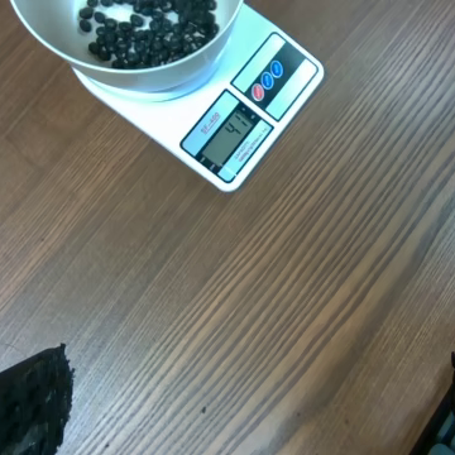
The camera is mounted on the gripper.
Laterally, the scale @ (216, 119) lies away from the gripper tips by 5 cm to the left.
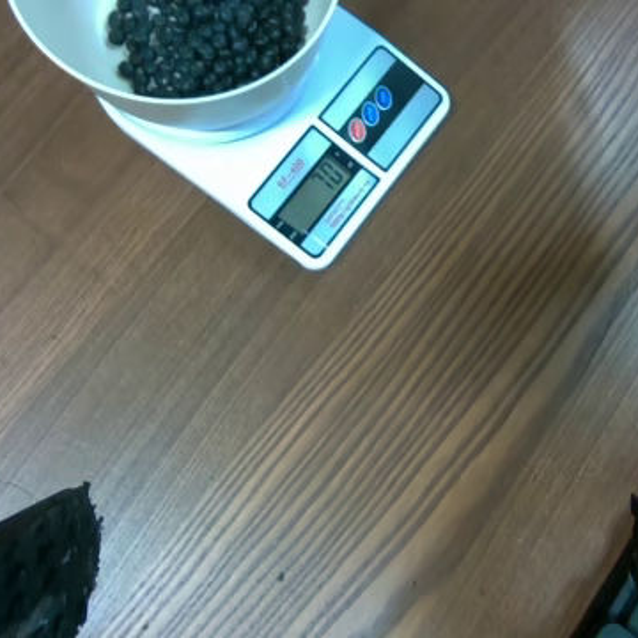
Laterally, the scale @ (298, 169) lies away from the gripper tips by 5 cm to the left.
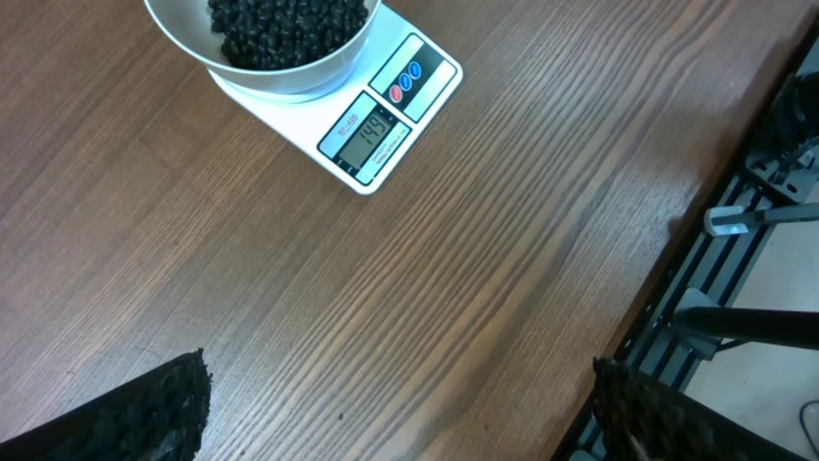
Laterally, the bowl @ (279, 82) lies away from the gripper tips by 9 cm to the left.
